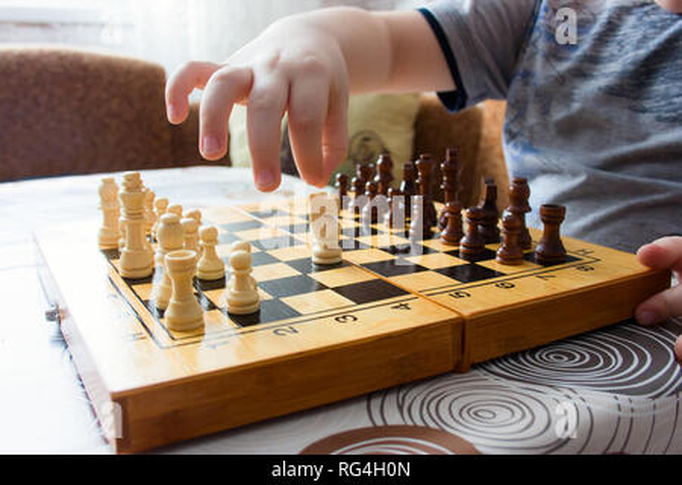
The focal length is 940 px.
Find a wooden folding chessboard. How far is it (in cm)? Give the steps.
Pixel: (315, 319)
Endpoints: (70, 346), (666, 282)
Apparent span = sqrt((666 - 70)^2 + (346 - 282)^2) = 599 px
Actual span: about 30.0 cm
Distance from the camera = focal length * actual span / apparent span = 940 * 30.0 / 599 = 47.1 cm
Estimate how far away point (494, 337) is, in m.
0.477
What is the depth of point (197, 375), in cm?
41.0
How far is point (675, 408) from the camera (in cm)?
43.3
